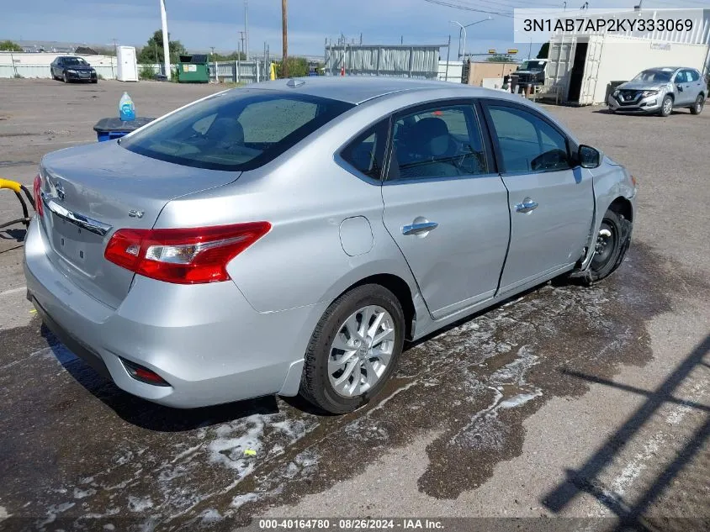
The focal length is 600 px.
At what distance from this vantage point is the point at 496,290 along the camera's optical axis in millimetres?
3937

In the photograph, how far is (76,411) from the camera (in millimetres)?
3181

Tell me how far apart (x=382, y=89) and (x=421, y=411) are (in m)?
1.83

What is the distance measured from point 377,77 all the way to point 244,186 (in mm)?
1706

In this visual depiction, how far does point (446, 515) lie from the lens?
8.39ft

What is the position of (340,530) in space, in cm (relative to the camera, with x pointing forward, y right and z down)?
(246, -6, 109)

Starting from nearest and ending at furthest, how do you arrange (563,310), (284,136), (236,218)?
(236,218)
(284,136)
(563,310)

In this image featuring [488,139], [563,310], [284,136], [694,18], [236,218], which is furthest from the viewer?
[694,18]

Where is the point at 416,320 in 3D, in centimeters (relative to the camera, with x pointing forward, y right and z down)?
(342, 35, 31)

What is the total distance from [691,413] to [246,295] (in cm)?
260

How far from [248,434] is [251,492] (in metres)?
0.43

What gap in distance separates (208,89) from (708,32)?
3013cm

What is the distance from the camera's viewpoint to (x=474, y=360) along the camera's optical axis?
3882 mm

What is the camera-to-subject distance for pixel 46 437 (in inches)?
116

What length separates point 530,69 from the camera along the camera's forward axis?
3568cm

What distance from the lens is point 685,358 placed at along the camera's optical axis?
403cm

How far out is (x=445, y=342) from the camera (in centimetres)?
412

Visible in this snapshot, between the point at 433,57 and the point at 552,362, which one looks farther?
the point at 433,57

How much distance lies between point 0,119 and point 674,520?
1849 cm

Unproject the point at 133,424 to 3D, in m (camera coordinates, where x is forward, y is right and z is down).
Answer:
(3.09, -1.14, 0.81)

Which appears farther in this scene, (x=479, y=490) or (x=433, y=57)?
(x=433, y=57)

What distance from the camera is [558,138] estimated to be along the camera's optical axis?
14.3 ft
